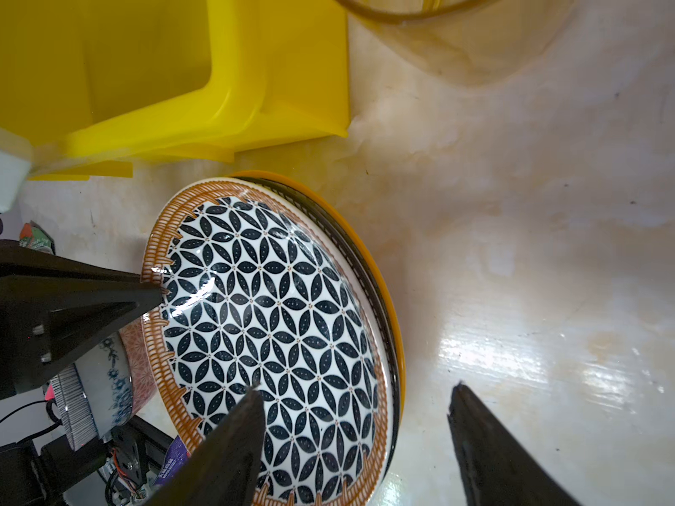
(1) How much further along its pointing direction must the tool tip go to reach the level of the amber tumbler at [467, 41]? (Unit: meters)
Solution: 0.103 meters
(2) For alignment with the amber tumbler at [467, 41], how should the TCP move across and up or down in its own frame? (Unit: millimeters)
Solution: 57 millimeters to the right / 107 millimeters up
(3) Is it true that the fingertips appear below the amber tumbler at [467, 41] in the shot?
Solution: yes
